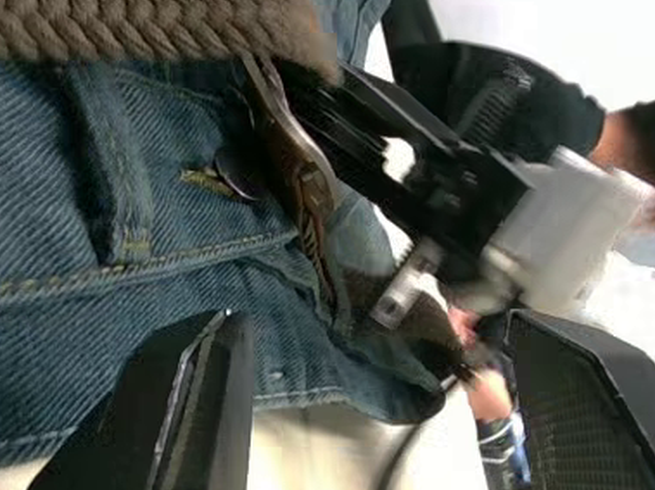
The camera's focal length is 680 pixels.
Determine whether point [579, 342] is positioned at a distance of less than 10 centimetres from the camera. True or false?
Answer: True.
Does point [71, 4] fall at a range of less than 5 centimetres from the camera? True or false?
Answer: False.
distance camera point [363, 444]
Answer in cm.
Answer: 25.6 centimetres.
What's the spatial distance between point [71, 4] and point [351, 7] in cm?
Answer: 35.4 centimetres.
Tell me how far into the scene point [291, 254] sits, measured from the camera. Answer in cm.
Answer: 18.8 centimetres.
